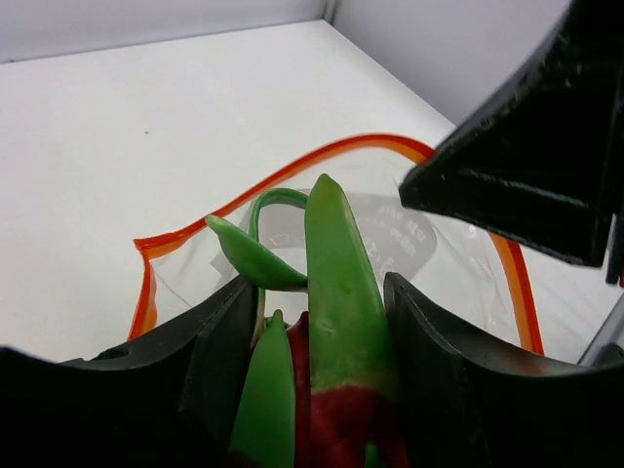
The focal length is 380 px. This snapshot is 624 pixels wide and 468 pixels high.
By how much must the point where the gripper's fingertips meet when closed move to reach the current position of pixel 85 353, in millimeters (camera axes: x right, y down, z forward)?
(-188, 77, 155)

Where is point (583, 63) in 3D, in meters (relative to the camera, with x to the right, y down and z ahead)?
(0.065, -0.042, 0.092)

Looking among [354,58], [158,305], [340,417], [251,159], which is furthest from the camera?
[354,58]

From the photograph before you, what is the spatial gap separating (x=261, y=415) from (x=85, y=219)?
1.167 ft

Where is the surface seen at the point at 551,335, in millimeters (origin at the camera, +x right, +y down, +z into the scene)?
(268, 116, 430)

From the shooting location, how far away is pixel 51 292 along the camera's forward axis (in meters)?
0.33

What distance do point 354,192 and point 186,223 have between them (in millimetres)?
208

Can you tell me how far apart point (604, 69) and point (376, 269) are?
34.1cm

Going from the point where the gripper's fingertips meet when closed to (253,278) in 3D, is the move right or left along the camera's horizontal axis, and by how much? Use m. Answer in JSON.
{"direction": "left", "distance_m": 0.021}

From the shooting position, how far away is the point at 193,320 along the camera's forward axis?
0.316 feet

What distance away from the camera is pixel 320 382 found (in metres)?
0.10

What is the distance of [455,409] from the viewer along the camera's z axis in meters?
0.07

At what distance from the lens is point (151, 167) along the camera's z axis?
1.429 ft

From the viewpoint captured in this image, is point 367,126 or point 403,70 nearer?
point 367,126

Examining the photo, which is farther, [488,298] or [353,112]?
[353,112]

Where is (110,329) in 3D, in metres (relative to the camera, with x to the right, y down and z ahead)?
(-0.175, 0.080, 0.320)

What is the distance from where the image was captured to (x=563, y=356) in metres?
0.42

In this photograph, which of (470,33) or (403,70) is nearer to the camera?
(470,33)

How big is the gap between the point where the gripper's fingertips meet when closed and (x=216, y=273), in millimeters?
247

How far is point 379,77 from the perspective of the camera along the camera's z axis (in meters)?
0.69

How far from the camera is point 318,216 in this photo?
137 millimetres

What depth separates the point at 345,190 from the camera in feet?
1.59

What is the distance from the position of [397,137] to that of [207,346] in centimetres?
53.4

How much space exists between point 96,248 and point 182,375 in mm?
342

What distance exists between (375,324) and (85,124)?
476 millimetres

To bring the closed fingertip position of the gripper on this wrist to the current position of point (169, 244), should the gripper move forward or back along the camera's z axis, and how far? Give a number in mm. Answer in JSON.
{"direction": "forward", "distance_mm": 231}

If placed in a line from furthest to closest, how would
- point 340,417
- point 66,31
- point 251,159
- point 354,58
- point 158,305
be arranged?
point 354,58 > point 66,31 > point 251,159 > point 158,305 > point 340,417
